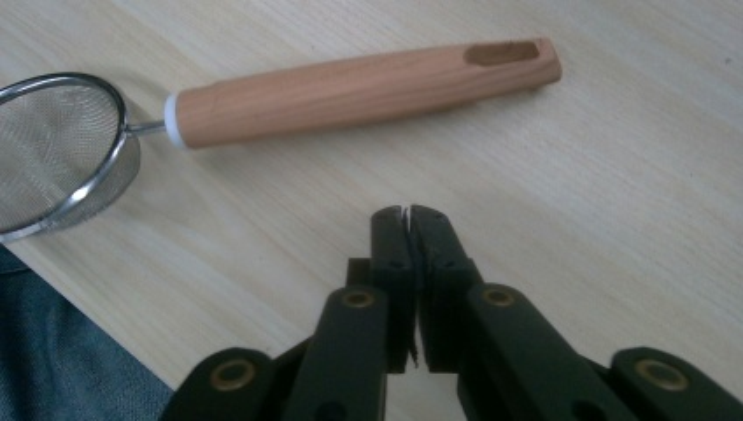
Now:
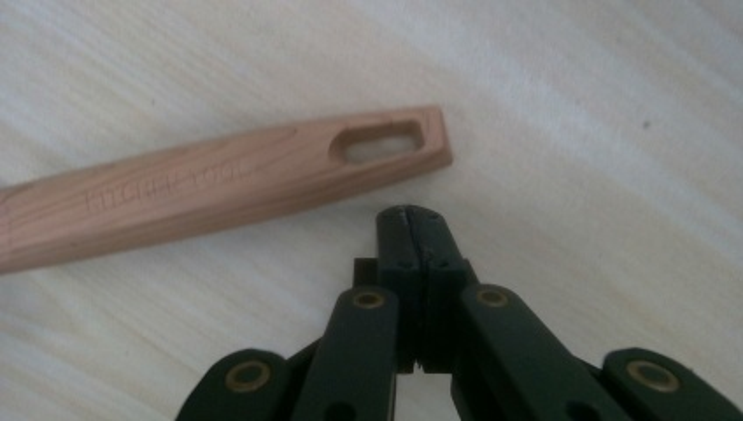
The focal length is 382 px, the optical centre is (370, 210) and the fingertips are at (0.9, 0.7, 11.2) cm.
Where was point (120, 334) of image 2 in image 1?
[257, 239]
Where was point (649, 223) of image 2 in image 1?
[735, 148]
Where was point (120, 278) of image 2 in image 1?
[264, 190]
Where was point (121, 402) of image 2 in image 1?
[249, 304]
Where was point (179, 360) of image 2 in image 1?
[305, 266]
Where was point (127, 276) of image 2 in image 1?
[270, 188]
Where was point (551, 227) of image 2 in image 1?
[643, 149]
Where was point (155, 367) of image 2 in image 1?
[283, 271]
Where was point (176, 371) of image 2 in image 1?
[301, 275]
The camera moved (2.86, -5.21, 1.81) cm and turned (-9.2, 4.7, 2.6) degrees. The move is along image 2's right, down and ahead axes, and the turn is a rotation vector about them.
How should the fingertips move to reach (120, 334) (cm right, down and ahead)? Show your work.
Match in image 1: (257, 239)
Lens distortion: small
With the camera's turn undone = (257, 239) rotated by (9.2, -4.7, -2.6) degrees = (222, 183)
Parallax in y = 183 - 334 = -151 px
Pixels from centre = 183 - 210 = -27 px
Depth = (focal length · move down - pixels from centre · move ahead) / parallax = (382 · (-5.21) - (-27) · 1.81) / (-151) = (-1990.22 - (-48.87)) / (-151) = -1941.35 / (-151) = 12.9 cm
Right of the camera = (x - centre x) · depth / focal length = (120 - 370) · 12.9 / 382 = -8.4 cm
Down from the camera = (y - centre y) · depth / focal length = (334 - 210) · 12.9 / 382 = 4.2 cm
From the fingertips = (right, down, depth) - fingertips = (-8.4, 4.2, 12.9) - (0.9, 0.7, 11.2) = (-9.3, 3.5, 1.7) cm
Is that point where the fingertips would close? no
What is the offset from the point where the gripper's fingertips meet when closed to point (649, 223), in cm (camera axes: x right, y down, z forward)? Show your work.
Match in image 1: (735, 148)
Lens distortion: small
With the camera's turn undone = (735, 148) rotated by (9.2, -4.7, -2.6) degrees = (688, 74)
Parallax in y = 74 - 223 = -149 px
Pixels from centre = 74 - 210 = -136 px
Depth = (focal length · move down - pixels from centre · move ahead) / parallax = (382 · (-5.21) - (-136) · 1.81) / (-149) = (-1990.22 - (-246.16)) / (-149) = -1744.06 / (-149) = 11.7 cm
Right of the camera = (x - centre x) · depth / focal length = (649 - 370) · 11.7 / 382 = 8.5 cm
Down from the camera = (y - centre y) · depth / focal length = (223 - 210) · 11.7 / 382 = 0.4 cm
From the fingertips = (right, down, depth) - fingertips = (8.5, 0.4, 11.7) - (0.9, 0.7, 11.2) = (7.6, -0.3, 0.5) cm
Is that point where the fingertips would close? no
